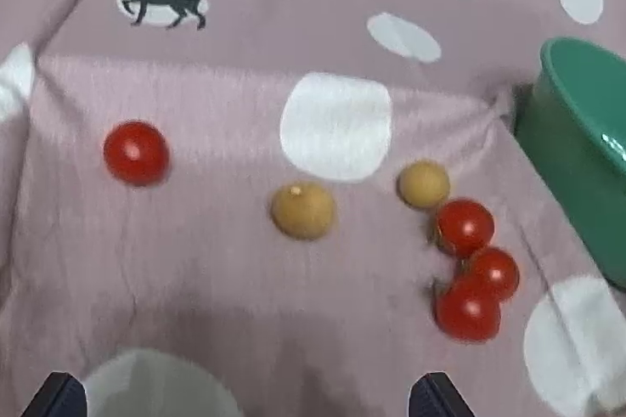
Q: With the gripper camera fixed, should the tomato @ column 134, row 148 be shifted right or left to centre it horizontally?
A: Right
Q: Is a gripper opening of 2 inches wide enough to fit around the tomato @ column 134, row 148? (yes/no)
A: Yes
